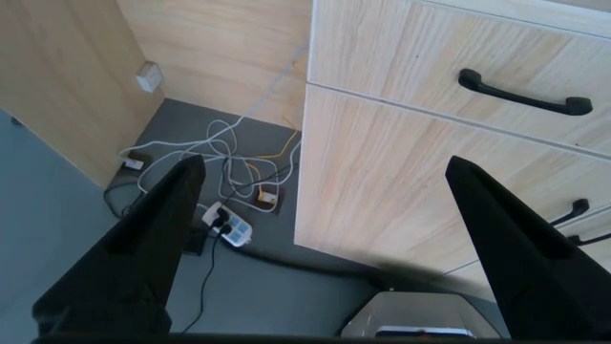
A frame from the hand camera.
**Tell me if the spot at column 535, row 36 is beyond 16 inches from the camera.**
no

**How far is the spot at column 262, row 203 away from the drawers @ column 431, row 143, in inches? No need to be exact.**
28 inches

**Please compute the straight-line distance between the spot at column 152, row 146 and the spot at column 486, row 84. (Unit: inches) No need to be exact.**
41 inches

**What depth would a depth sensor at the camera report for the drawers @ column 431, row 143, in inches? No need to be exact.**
16 inches

